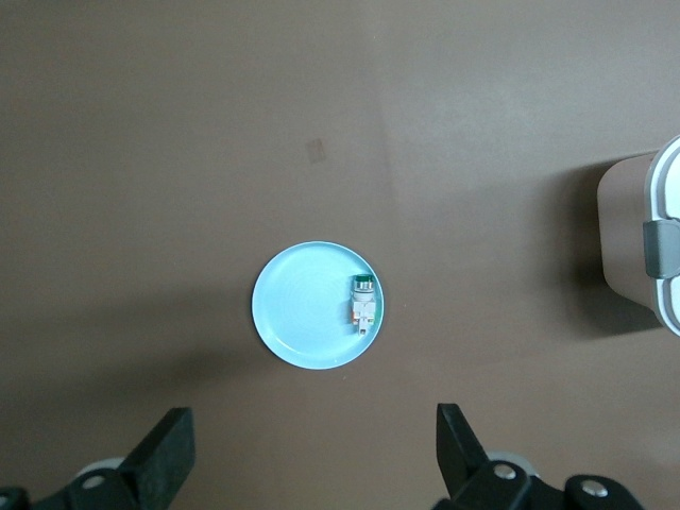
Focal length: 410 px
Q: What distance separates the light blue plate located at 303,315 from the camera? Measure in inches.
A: About 23.3 in.
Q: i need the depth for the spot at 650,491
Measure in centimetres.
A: Somewhere near 64.7 cm.
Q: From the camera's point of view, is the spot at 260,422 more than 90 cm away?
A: no
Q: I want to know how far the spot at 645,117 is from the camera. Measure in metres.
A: Looks like 0.568 m.
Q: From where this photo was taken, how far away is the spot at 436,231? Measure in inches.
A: Its depth is about 23.0 in.
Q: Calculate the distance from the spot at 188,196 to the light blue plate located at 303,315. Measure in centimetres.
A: Straight line: 23.0 cm.
